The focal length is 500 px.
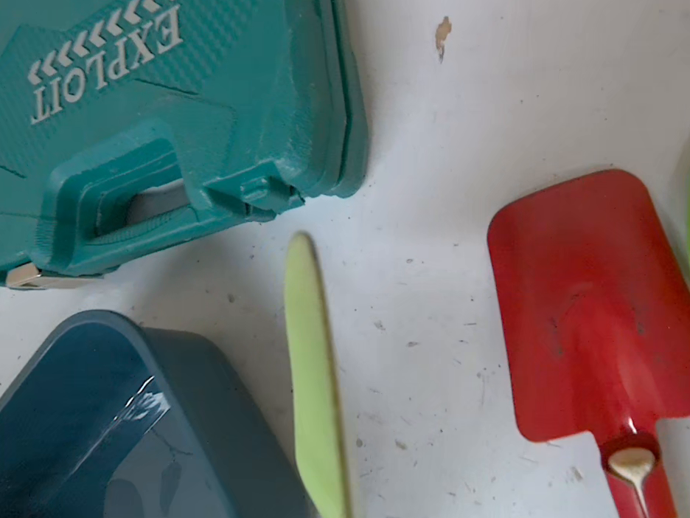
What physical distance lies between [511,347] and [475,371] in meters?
0.028

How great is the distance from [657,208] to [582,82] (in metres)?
0.057

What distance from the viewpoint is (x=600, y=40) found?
205mm

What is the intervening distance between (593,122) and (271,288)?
16.7cm

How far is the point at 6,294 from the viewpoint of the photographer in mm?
370

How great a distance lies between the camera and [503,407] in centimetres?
20.4

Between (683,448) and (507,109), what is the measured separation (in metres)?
0.142

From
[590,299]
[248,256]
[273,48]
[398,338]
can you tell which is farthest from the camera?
[248,256]

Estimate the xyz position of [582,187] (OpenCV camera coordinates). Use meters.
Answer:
(0.094, -0.026, 0.194)

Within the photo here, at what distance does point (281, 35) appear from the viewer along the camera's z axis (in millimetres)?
208

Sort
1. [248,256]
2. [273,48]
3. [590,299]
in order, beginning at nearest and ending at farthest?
[590,299]
[273,48]
[248,256]

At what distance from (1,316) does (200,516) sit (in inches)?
8.77

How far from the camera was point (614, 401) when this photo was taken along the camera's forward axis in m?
0.163

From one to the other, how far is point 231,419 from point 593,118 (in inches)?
7.70

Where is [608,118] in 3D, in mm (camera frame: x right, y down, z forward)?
(107, -53, 200)

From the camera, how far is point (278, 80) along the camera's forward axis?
0.206 m

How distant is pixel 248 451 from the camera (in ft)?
0.707

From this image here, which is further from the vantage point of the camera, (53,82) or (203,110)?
(53,82)

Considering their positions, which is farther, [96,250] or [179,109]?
[96,250]

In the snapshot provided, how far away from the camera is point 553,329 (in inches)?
7.04

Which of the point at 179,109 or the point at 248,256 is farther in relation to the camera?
the point at 248,256

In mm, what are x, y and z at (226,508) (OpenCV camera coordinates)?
(-44, 87, 183)

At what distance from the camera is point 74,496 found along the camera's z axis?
0.310 metres
